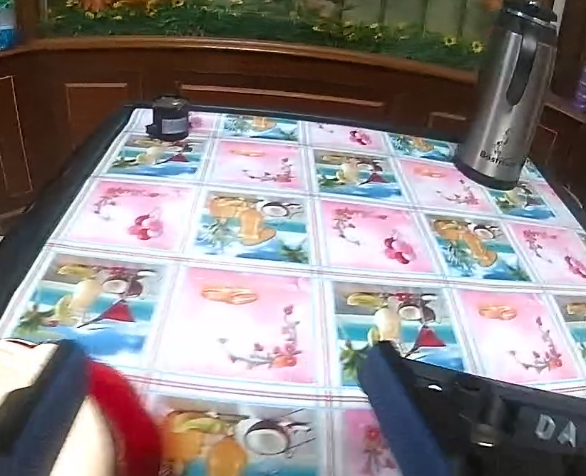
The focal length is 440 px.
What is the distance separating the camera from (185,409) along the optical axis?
0.30 meters

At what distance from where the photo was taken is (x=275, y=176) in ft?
1.95

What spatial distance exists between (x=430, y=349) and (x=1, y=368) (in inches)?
13.77

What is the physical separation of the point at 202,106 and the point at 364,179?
1.117 feet

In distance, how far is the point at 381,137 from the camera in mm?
749

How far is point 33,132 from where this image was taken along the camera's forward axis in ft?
4.41

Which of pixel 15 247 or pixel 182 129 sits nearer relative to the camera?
pixel 15 247

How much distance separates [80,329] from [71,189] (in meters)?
0.23

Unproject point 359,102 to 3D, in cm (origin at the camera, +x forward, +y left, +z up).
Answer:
(140.4, -23.0, 44.6)

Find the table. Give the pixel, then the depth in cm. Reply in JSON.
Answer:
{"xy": [303, 302], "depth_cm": 41.4}

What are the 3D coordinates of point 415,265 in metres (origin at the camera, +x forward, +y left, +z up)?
(0.482, -0.138, -0.031)

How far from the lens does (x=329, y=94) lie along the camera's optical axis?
1384 mm

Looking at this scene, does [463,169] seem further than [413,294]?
Yes

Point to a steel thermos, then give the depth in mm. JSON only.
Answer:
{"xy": [510, 94], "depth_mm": 572}

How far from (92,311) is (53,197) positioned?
0.687ft

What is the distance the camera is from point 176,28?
4.093ft

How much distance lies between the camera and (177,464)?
0.27m

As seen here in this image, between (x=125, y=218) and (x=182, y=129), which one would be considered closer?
(x=125, y=218)

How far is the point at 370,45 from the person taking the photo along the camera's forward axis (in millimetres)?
1335
